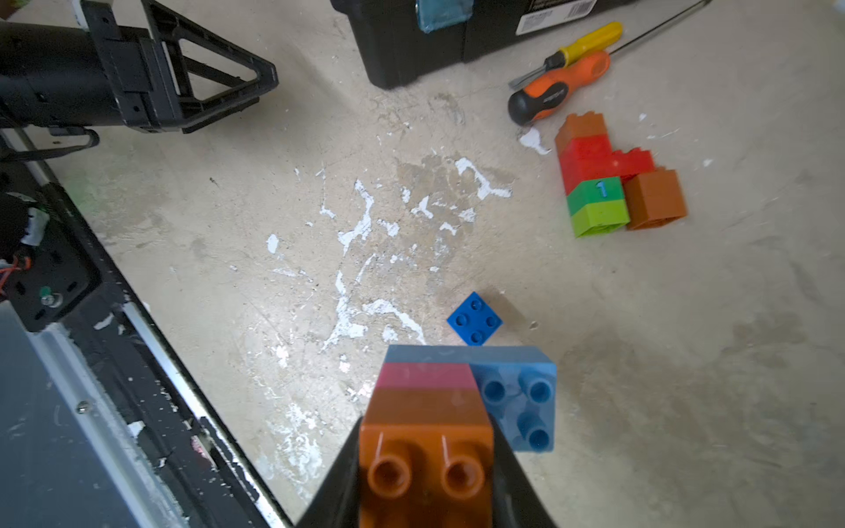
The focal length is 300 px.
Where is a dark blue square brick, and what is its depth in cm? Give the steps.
Pixel: (475, 319)
Opposite edges: (459, 336), (489, 306)
Apparent span = √((489 - 459)² + (336 - 306)²) = 42 px
True span ≈ 3.2 cm
Distance from the camera = focal length · true span / apparent span = 300 · 3.2 / 42 = 22.9 cm
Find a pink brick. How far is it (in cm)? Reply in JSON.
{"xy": [425, 377], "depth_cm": 9.6}
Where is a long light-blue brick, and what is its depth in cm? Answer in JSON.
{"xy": [516, 397], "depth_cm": 10.8}
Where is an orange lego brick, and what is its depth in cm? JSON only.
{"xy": [425, 452], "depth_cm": 6.9}
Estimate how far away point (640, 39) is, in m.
0.31
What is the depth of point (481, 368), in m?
0.11
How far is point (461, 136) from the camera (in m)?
0.30
